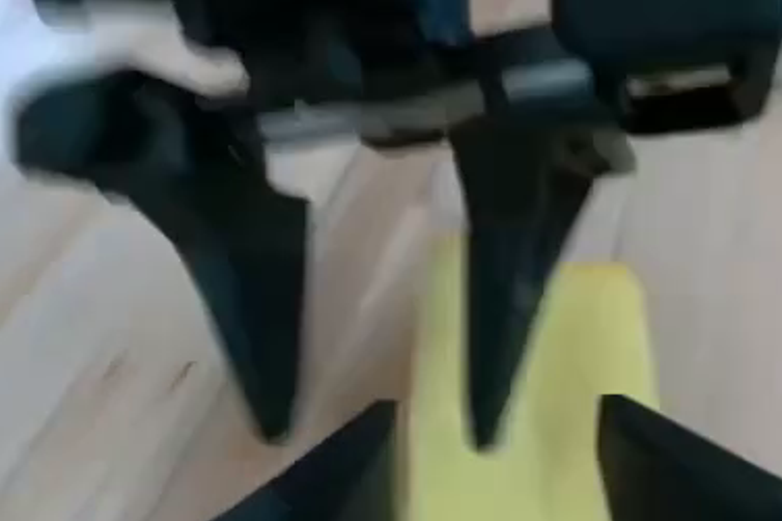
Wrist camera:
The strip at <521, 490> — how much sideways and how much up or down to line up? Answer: 1.8 centimeters to the right and 7.4 centimeters down, then it's aligned.
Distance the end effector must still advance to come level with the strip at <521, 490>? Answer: Around 8.8 centimeters to go.
